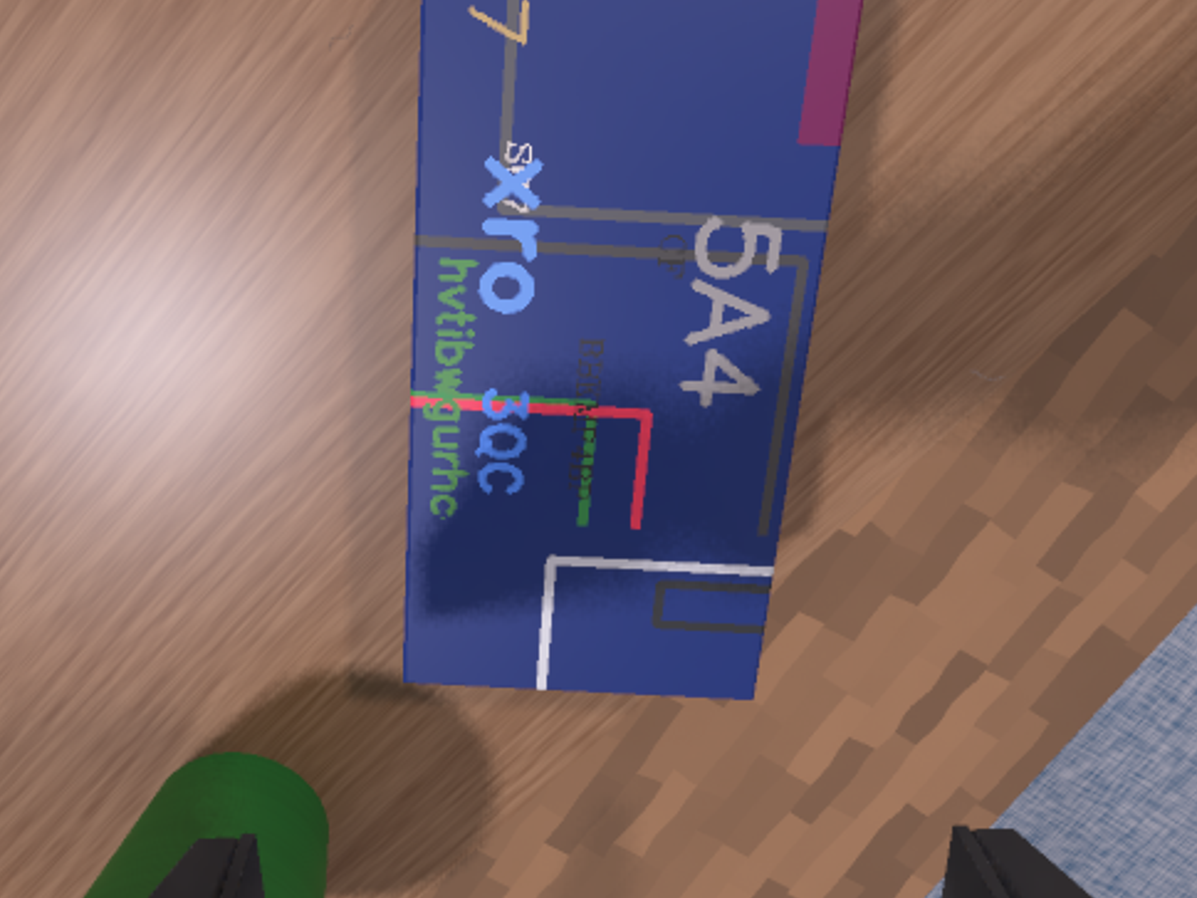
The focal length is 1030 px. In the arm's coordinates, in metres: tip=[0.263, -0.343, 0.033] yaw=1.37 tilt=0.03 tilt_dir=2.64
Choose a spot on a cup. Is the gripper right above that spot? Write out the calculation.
Cup: at (161, 837)
Where the gripper would land: (572, 641)
Error right in the picture ≈ -0.097 m
Error up in the picture ≈ -0.064 m
Picture right, in the arm's axes = (cos(yaw), sin(yaw)) = (cos(1.37), sin(1.37)) = (0.199, 0.980)
Picture up, in the arm's axes = (-sin(yaw), cos(yaw)) = (-0.980, 0.199)
Move = error right * picture right + error up * picture up = -0.097 * (0.199, 0.980) + (-0.064) * (-0.980, 0.199) = (0.043, -0.108) m
New position = tip + move = (0.263, -0.343) + (0.043, -0.108) = (0.306, -0.451) m
Distance to move = sqrt(0.043^2 + (-0.108)^2) = 0.116 m
Lined up (within 0.02 m)? 0.116 >= 0.02, so no
